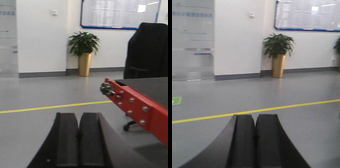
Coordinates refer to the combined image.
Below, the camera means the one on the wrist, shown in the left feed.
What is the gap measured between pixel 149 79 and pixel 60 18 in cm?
280.8

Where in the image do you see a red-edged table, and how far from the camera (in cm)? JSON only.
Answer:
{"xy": [149, 113], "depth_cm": 63.7}

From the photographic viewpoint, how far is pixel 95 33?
383.2 cm

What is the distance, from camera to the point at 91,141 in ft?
0.304

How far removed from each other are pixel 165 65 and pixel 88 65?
2.219 meters

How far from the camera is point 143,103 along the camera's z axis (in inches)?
26.33

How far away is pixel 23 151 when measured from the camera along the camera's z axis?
1438mm

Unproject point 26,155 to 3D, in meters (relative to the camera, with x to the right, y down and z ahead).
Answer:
(-0.458, 0.569, 1.393)

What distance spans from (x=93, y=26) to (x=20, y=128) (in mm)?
2813

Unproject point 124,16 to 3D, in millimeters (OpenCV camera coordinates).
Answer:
(927, -1568, 3988)

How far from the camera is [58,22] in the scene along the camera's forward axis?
3.320m

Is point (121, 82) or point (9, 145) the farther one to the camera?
point (9, 145)

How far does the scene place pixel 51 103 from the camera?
7.669 ft

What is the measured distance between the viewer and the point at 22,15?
10.140 feet

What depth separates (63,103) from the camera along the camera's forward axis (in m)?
2.359

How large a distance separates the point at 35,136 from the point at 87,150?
66.15 inches

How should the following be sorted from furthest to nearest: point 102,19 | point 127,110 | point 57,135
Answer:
point 102,19
point 127,110
point 57,135
